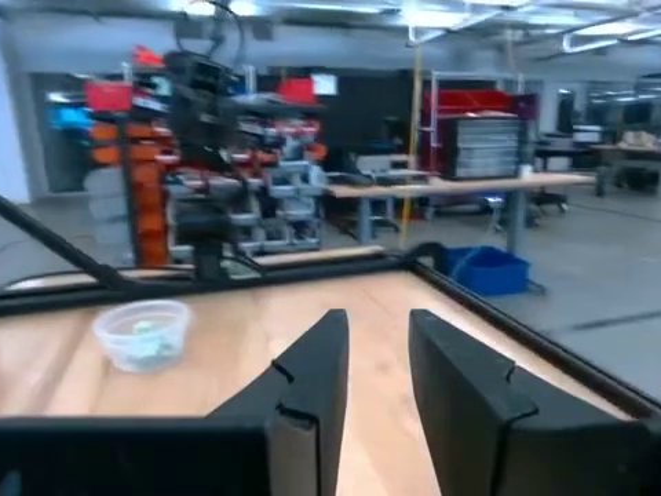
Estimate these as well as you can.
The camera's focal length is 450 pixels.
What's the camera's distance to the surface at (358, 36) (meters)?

Around 5.222 m.

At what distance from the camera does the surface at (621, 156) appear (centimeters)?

Around 541.3 cm.

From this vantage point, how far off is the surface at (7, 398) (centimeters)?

Around 46.2 cm.

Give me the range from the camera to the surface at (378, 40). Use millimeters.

Around 5270 mm.

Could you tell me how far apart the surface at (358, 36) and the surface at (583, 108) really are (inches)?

Around 114.4 in.

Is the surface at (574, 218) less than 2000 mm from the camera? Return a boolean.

False

